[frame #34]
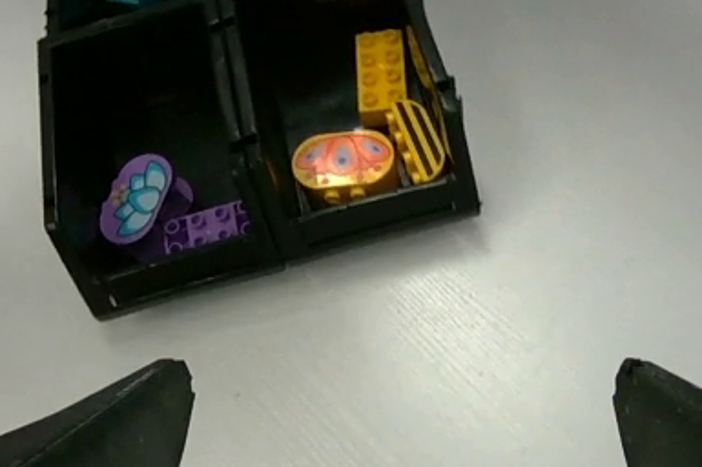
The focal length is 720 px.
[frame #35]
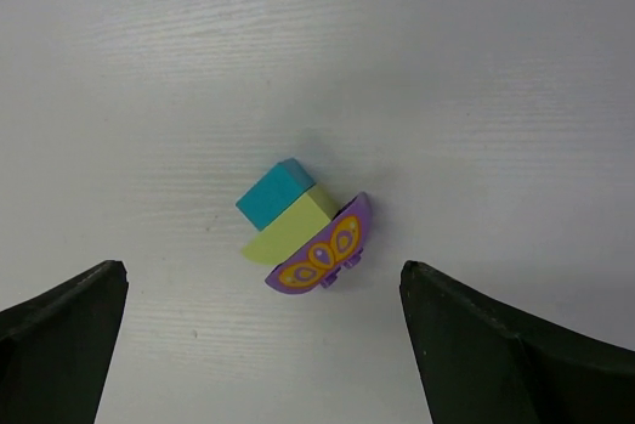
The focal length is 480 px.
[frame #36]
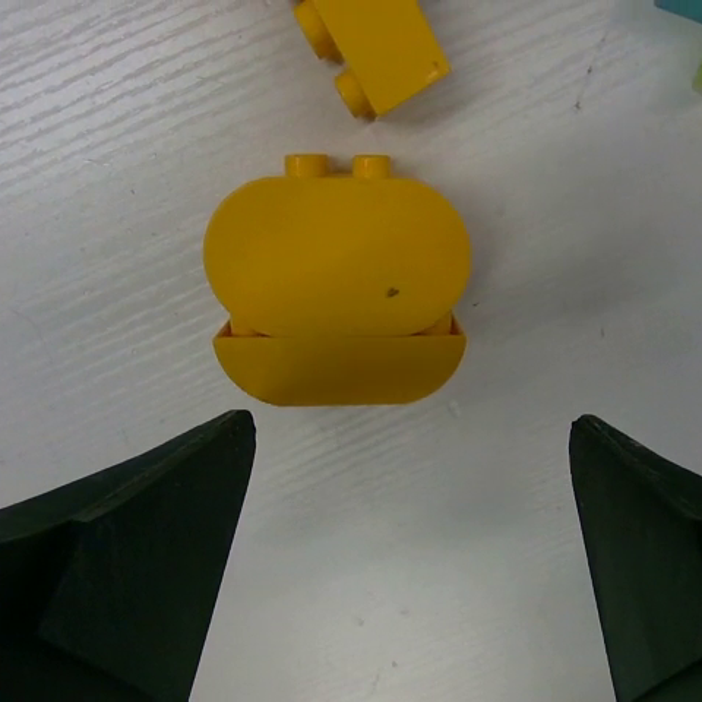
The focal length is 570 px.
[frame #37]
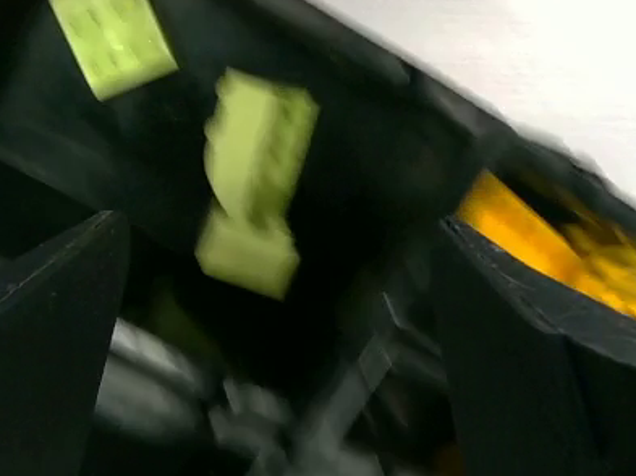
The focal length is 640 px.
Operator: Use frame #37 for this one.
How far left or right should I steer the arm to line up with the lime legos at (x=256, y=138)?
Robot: 0.9 cm left.
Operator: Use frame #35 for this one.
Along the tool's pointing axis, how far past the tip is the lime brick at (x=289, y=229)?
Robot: 6.3 cm.
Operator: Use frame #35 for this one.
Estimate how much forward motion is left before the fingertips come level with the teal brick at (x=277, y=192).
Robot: 7.6 cm.
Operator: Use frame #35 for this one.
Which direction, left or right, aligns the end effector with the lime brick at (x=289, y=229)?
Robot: Right.
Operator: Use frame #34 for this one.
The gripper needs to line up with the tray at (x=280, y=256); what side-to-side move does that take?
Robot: 7.1 cm left.
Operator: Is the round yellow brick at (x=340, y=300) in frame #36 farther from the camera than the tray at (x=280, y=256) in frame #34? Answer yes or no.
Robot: No.
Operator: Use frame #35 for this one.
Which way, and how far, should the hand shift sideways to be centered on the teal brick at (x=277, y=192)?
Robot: 0.8 cm right.
